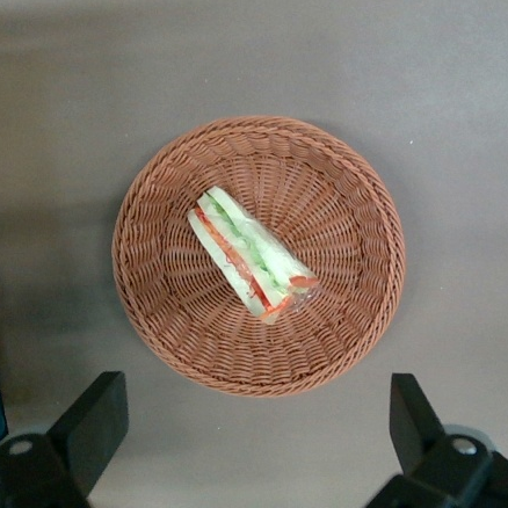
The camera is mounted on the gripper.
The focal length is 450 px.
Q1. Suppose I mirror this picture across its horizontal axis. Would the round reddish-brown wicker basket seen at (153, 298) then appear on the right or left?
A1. left

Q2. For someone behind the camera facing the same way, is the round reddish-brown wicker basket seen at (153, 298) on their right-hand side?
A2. no

